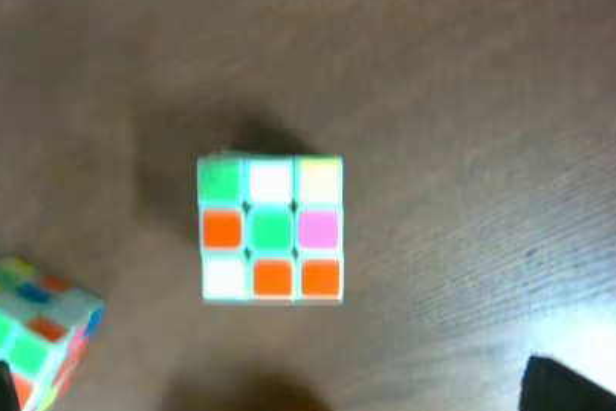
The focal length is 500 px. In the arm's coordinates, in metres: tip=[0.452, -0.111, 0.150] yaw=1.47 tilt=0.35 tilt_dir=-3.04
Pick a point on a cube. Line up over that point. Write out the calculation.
Cube: pixel (271, 214)
Spot straight below the gripper: (275, 271)
Gap right in the picture ≈ -0.002 m
Gap up in the picture ≈ 0.022 m
Picture right, in the arm's axes = (cos(yaw), sin(yaw)) = (cos(1.47), sin(1.47)) = (0.101, 0.995)
Picture up, in the arm's axes = (-sin(yaw), cos(yaw)) = (-0.995, 0.101)
Move = gap right × picture right + gap up × picture up = -0.002 × (0.101, 0.995) + 0.022 × (-0.995, 0.101) = (-0.022, 0.000) m
New position = tip + move = (0.452, -0.111) + (-0.022, 0.000) = (0.430, -0.111) m
Length of the move = √((-0.022)² + 0.000²) = 0.022 m
Lined up before the move (within 0.02 m)? 0.022 ≥ 0.02, so no
